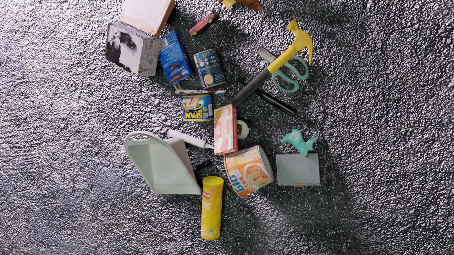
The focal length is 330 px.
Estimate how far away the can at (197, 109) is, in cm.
106.0
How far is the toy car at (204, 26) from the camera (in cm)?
100.2
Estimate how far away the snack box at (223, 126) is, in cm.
101.9
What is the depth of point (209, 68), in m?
0.975
